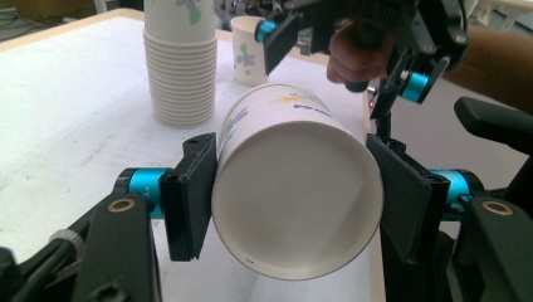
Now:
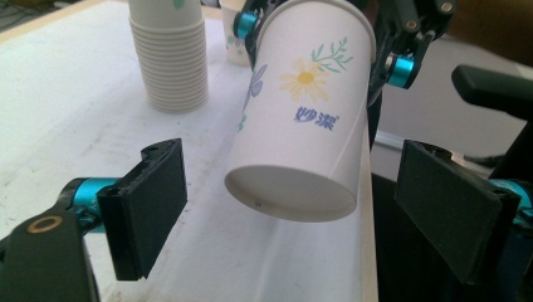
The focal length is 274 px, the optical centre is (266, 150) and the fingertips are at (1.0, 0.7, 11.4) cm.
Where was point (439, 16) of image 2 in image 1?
[454, 46]
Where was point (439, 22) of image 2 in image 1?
[454, 51]
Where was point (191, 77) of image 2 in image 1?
[200, 92]
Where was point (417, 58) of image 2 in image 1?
[432, 77]
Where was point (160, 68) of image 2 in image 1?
[169, 81]
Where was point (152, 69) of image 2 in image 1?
[161, 82]
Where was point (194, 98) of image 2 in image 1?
[200, 114]
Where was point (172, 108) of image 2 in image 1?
[178, 123]
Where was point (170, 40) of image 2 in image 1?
[182, 55]
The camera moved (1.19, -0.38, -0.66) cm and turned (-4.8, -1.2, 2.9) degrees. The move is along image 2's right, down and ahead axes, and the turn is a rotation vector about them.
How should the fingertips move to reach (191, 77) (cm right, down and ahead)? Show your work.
In image 1: (200, 92)
Lens distortion: small
Corrected for the turn = (200, 92) rotated by (4.8, 1.2, -2.9) degrees = (201, 71)
Parallax in x = 201 - 191 = 10 px
Pixels from centre = 201 - 266 = -65 px
Depth = (focal length × move right - pixels from centre × move ahead) / parallax = (274 × 1.19 - (-65) × (-0.66)) / 10 = (326.06 - 42.9) / 10 = 283.16 / 10 = 28.3 cm
Right of the camera = (x - centre x) × depth / focal length = (191 - 266) × 28.3 / 274 = -7.7 cm
Down from the camera = (y - centre y) × depth / focal length = (77 - 150) × 28.3 / 274 = -7.5 cm
From the fingertips = (right, down, depth) - fingertips = (-7.7, -7.5, 28.3) - (1.0, 0.7, 11.4) = (-8.7, -8.2, 16.9) cm
If I closed now, would that point be between the fingertips? no
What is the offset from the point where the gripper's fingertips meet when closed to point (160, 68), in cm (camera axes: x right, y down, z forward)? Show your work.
In image 1: (169, 81)
Lens distortion: small
Corrected for the turn = (169, 81) rotated by (4.8, 1.2, -2.9) degrees = (169, 62)
Parallax in x = 169 - 160 = 9 px, too small to triangulate
Depth by eye ≈ 27.4 cm
Right of the camera = (x - centre x) × depth / focal length = (160 - 266) × 27.4 / 274 = -10.6 cm
Down from the camera = (y - centre y) × depth / focal length = (68 - 150) × 27.4 / 274 = -8.2 cm
From the fingertips = (right, down, depth) - fingertips = (-10.6, -8.2, 27.4) - (1.0, 0.7, 11.4) = (-11.6, -8.9, 16.0) cm
If I closed now, would that point be between the fingertips? no
